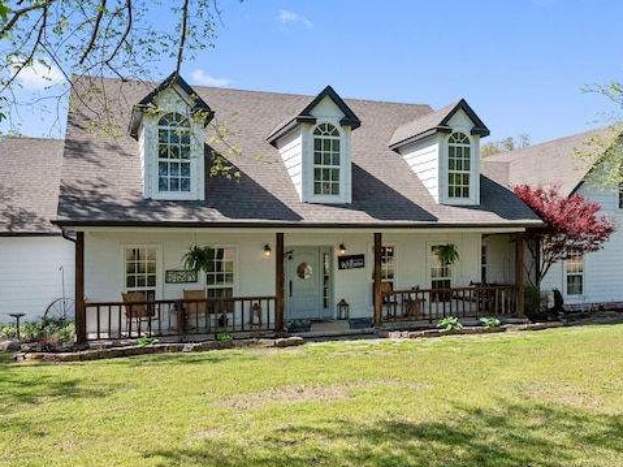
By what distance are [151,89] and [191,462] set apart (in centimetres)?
1303

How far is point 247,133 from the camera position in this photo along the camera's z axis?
51.6 feet

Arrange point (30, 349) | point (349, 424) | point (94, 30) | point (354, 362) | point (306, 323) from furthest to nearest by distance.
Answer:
point (306, 323), point (30, 349), point (354, 362), point (94, 30), point (349, 424)

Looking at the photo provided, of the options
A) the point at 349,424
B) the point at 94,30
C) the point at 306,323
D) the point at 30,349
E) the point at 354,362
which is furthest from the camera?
the point at 306,323

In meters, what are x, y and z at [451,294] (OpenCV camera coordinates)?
(4.15, 1.81, 14.81)

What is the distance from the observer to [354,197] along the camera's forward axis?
14.0 meters

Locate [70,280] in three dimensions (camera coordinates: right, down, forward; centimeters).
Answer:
(-680, 133, 1446)

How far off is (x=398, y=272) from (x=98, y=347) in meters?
8.44

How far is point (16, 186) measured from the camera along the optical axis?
52.1 feet

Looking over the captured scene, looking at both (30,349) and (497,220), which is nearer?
(30,349)

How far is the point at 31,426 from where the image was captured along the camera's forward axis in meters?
5.71

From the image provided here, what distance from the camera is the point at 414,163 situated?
618 inches

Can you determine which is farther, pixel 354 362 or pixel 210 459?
pixel 354 362

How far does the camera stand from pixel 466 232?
15403 millimetres

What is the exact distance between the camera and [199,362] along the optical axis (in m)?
9.51

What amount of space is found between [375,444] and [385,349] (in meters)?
5.90

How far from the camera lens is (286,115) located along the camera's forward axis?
674 inches

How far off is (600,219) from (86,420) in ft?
53.7

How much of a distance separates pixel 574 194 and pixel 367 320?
29.9ft

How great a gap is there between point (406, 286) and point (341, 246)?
243 cm

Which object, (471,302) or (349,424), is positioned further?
(471,302)

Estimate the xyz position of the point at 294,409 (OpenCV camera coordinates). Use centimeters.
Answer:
(-20, 215, 616)

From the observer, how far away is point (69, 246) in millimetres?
14485
